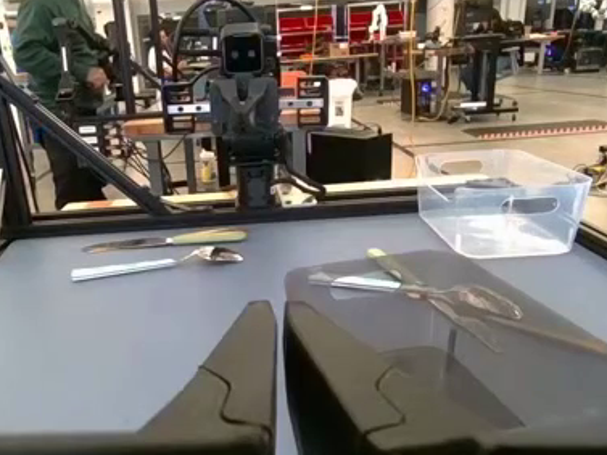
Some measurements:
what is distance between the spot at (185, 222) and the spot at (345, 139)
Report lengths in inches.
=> 84.9 in
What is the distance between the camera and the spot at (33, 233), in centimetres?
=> 72.6 cm
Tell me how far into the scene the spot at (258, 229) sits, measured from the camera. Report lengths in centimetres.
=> 72.8 cm
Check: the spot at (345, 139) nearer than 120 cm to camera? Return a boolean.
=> false
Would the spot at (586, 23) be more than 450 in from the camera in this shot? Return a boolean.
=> false
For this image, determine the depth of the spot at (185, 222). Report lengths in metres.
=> 0.740 m
